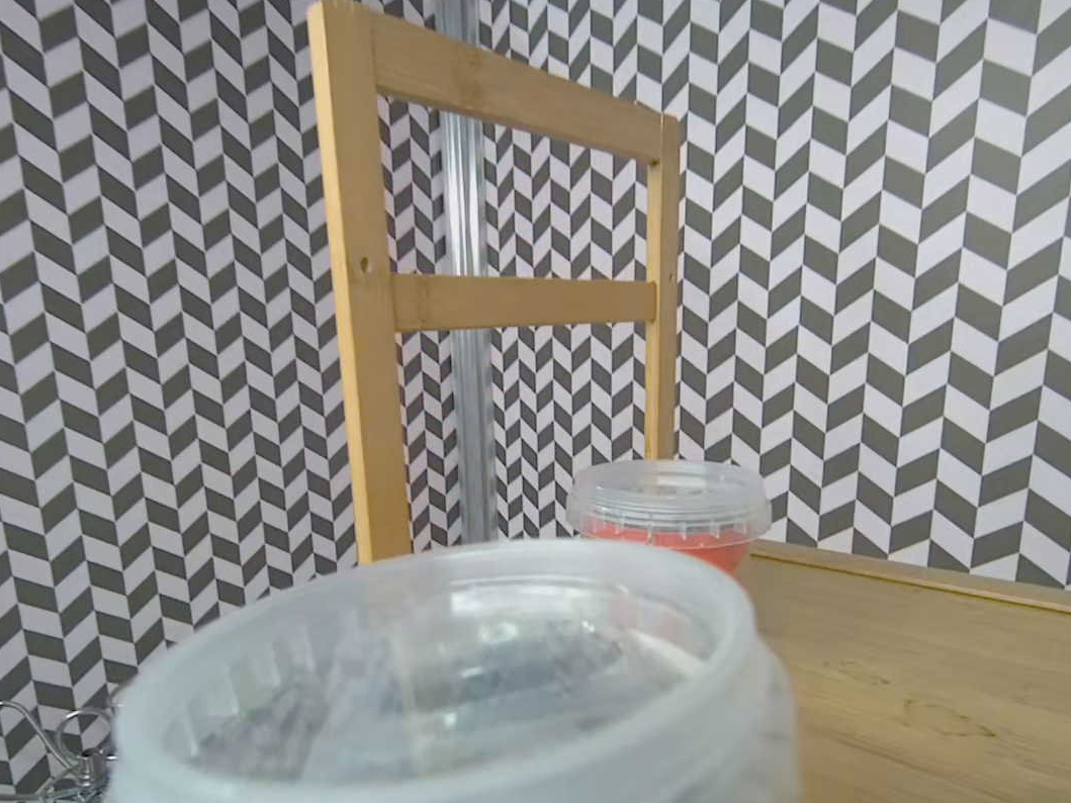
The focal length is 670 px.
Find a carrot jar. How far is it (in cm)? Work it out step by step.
Pixel: (695, 508)
Edges: (576, 481), (766, 527)
Apparent size = sqrt((766 - 576)^2 + (527 - 481)^2) = 195 px
Actual size: about 6.6 cm
Depth = focal length * actual size / apparent size = 670 * 6.6 / 195 = 22.7 cm
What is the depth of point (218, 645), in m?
0.089
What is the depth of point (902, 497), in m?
0.486
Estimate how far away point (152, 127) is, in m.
0.530
